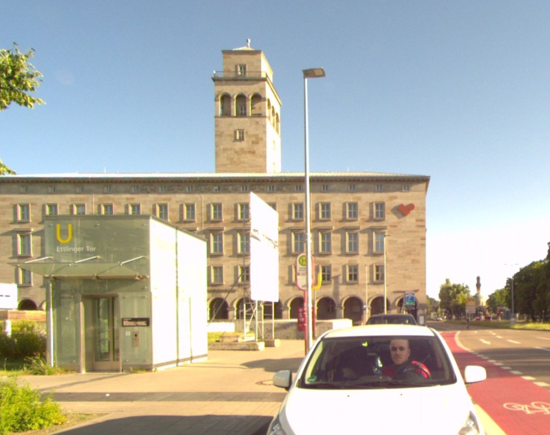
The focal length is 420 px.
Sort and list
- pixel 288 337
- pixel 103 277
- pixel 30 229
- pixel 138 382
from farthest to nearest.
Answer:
pixel 30 229 > pixel 288 337 > pixel 103 277 > pixel 138 382

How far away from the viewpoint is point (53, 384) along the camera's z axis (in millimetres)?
11578

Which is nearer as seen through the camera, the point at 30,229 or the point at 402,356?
the point at 402,356

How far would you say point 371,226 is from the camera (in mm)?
56090

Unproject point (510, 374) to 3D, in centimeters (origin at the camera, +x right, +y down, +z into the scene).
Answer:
(610, 394, 947)

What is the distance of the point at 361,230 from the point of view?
5626cm

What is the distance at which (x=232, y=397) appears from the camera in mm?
8478

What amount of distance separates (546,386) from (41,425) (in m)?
8.92

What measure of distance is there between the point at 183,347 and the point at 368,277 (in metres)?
43.3

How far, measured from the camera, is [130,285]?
1288cm

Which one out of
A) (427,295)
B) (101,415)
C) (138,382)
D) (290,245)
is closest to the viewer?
(101,415)

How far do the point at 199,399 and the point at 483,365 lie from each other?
840 cm

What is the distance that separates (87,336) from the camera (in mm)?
13238

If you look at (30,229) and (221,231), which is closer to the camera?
(221,231)

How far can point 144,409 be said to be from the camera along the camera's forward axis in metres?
7.78

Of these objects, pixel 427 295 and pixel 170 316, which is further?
pixel 427 295

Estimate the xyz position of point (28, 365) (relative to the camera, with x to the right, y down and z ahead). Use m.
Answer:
(-7.50, 4.86, 15.73)

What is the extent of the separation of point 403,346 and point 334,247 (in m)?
53.4

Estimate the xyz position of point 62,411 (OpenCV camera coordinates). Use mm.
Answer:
(-3505, 3342, 8079)

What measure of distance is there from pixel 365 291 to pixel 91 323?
147 ft

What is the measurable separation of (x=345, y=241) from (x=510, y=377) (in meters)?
47.7

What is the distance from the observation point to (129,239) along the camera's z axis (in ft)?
43.1

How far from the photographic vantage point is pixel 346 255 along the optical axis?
56.2 metres
